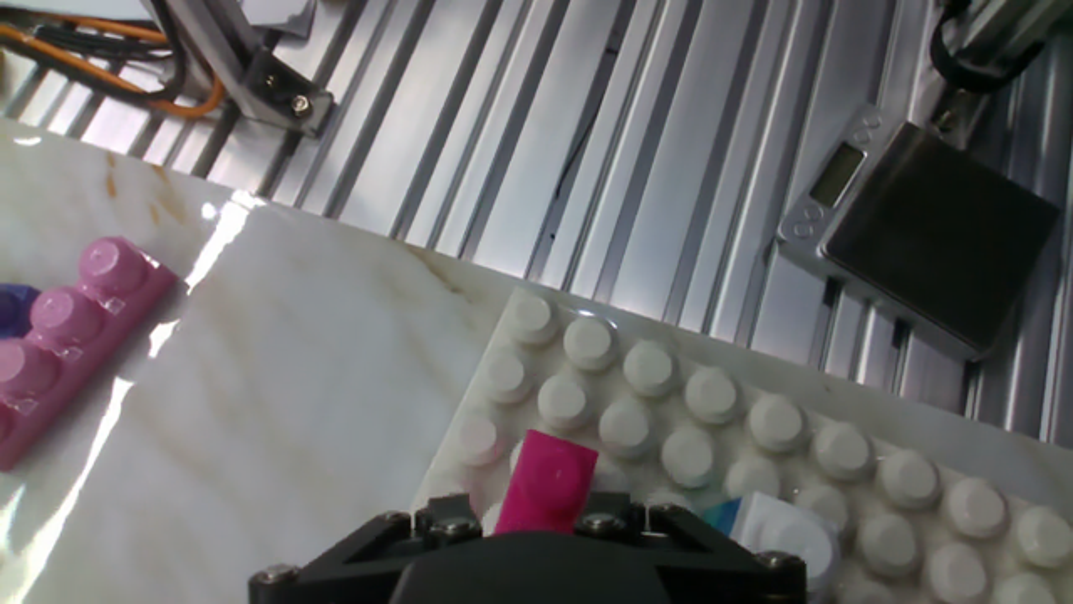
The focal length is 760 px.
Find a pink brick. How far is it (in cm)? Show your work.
Position in the image: (88, 316)
Endpoints: (30, 322), (91, 374)
Size in pixels = √((91 - 30)² + (374 - 322)²) = 80 px
Actual size ≈ 3.8 cm
Distance from the camera = focal length × actual size / size in pixels = 760 × 3.8 / 80 = 36.1 cm
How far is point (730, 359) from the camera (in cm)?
40.3
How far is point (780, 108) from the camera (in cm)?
45.7
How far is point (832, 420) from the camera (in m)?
0.369
